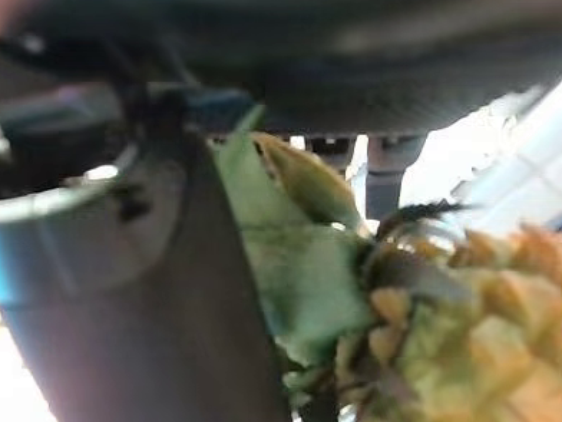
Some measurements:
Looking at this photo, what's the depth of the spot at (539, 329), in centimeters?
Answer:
about 8 cm
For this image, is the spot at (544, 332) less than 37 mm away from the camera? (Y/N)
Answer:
N
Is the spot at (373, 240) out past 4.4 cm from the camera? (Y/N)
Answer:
Y
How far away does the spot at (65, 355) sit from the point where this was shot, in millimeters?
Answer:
about 59 mm
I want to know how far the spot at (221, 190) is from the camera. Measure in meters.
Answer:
about 0.06 m
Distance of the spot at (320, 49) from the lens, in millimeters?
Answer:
about 50 mm
